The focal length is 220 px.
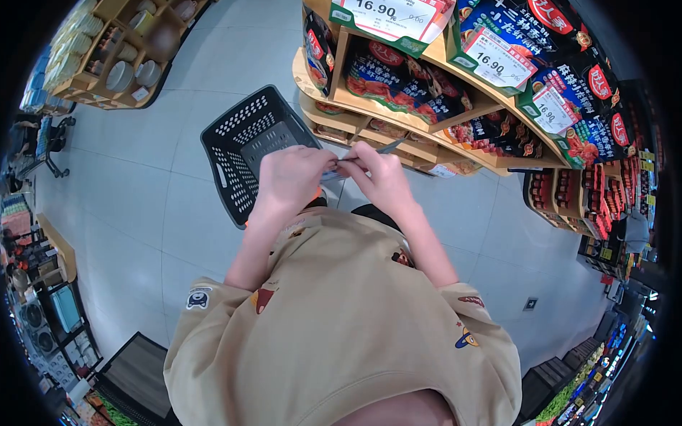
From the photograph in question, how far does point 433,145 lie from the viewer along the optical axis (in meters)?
0.976

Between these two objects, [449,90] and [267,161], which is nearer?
[267,161]

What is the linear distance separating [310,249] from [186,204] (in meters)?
1.483

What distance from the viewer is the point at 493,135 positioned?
562mm

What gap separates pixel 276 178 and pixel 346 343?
0.180 metres

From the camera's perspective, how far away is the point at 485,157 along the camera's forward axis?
736 millimetres

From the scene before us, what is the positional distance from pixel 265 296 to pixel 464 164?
1.080 meters

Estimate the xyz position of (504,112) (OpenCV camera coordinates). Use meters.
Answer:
(0.453, -0.283, 0.437)

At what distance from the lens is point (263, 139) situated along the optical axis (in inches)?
47.31

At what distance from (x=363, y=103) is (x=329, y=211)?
414 millimetres

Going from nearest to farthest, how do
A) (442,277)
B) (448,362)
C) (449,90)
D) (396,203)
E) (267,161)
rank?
(448,362) → (267,161) → (396,203) → (442,277) → (449,90)

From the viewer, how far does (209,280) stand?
0.289m

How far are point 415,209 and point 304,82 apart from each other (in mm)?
583

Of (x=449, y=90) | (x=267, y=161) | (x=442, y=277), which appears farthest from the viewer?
(x=449, y=90)

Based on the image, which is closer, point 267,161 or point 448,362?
point 448,362

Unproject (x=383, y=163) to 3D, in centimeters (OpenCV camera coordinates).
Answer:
(5.0, -5.8, 25.1)

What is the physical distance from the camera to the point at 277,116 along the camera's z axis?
1.122 m

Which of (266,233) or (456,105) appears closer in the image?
(266,233)

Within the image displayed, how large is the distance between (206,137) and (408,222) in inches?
34.40

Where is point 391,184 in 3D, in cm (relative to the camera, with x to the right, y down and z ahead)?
(6.1, -3.4, 25.9)

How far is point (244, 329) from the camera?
18.6cm

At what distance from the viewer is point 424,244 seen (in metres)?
0.310

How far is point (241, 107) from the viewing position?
789mm
